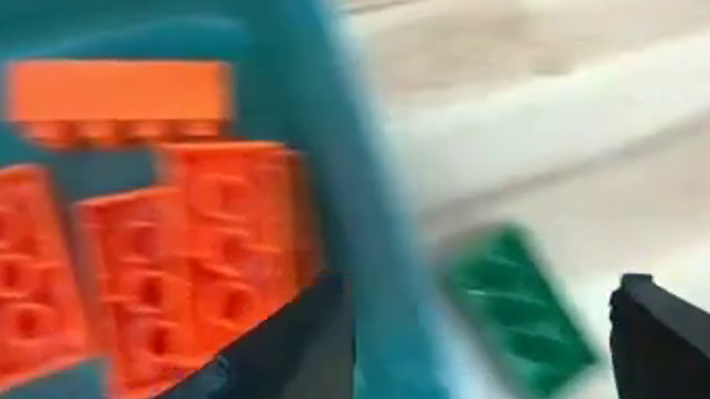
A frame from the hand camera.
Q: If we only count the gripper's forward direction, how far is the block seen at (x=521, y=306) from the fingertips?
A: 12.0 cm in the pointing direction.
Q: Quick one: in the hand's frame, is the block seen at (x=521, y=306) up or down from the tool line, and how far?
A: It's 7.1 cm down in the gripper's frame.
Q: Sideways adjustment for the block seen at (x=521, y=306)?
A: From here, 2.5 cm to the right.
